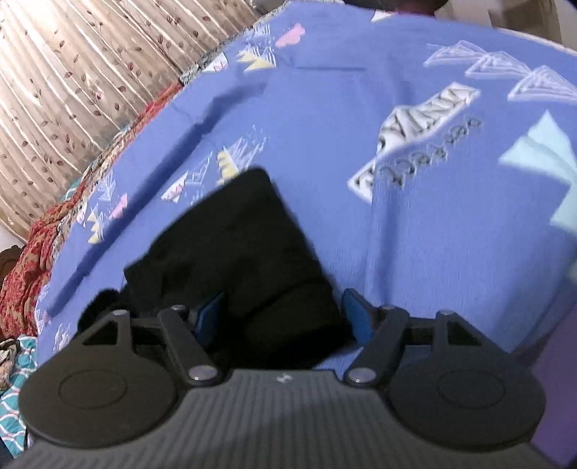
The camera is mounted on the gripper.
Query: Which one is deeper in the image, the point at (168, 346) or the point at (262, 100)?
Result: point at (262, 100)
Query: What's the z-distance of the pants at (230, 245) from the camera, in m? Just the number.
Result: 0.173
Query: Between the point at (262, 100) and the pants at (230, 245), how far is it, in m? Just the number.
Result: 0.414
